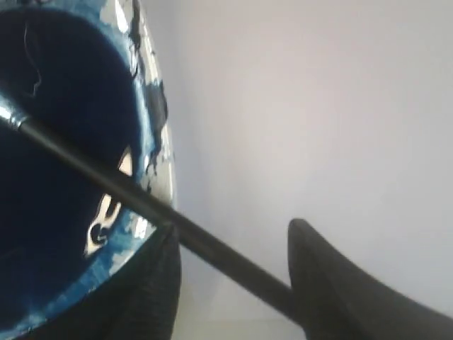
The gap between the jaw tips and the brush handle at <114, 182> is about 90 millimetres.
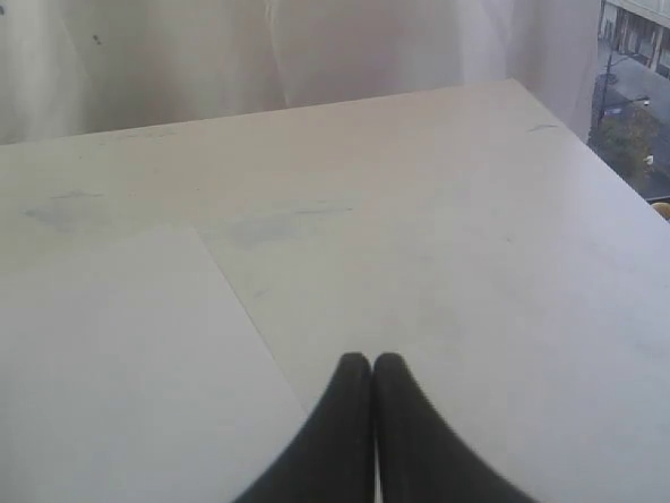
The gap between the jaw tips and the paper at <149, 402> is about 258 millimetres.
